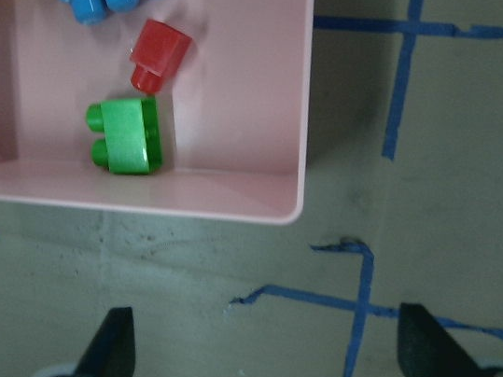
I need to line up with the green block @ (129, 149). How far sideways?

9.9 centimeters to the left

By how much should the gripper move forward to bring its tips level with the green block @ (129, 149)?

Approximately 21.3 centimeters

